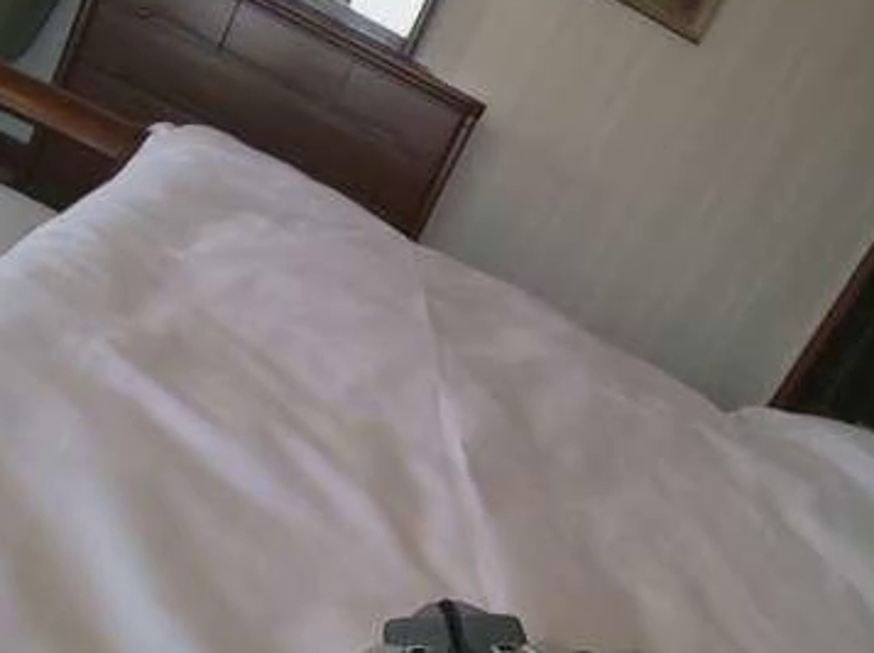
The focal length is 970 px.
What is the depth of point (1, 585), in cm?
28.3
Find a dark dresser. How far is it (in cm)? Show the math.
Position in the image: (268, 55)
Edge pixels: (89, 4), (454, 160)
Span in pixels = sqrt((454 - 89)^2 + (160 - 4)^2) = 397 px
Physical span ≈ 109.9 cm
Depth = focal length * physical span / span in pixels = 970 * 109.9 / 397 = 268.5 cm
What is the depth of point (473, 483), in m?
0.538
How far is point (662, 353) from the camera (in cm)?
357.1
